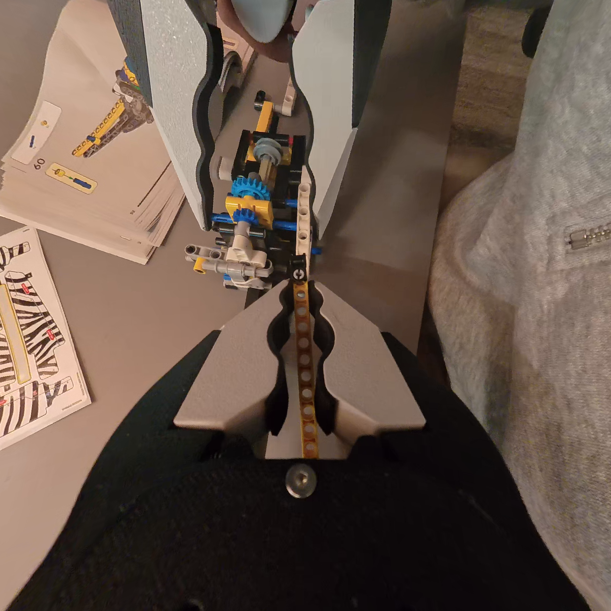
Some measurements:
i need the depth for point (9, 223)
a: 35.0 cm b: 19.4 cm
b
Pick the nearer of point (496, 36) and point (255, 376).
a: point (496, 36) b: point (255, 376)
b
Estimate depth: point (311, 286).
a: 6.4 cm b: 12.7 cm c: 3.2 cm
b
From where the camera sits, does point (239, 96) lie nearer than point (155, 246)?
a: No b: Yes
a
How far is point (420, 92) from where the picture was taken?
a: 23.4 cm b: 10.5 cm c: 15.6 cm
a
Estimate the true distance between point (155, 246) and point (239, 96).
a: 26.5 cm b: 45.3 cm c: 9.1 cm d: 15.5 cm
d
